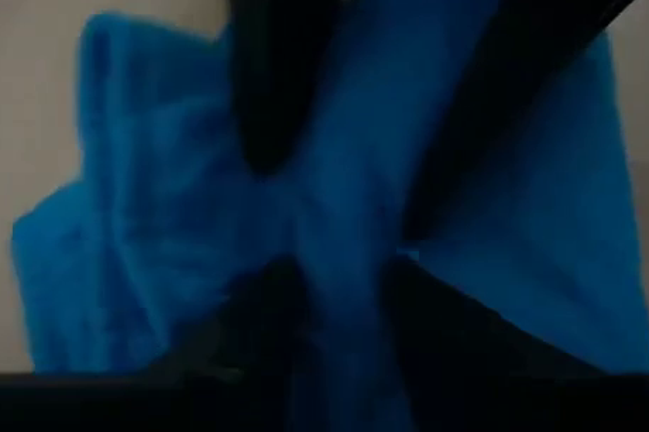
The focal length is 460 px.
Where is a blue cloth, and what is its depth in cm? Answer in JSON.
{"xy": [131, 247], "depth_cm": 10.4}
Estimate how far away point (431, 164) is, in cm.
10.4
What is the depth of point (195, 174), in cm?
11.3
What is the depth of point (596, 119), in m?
0.115
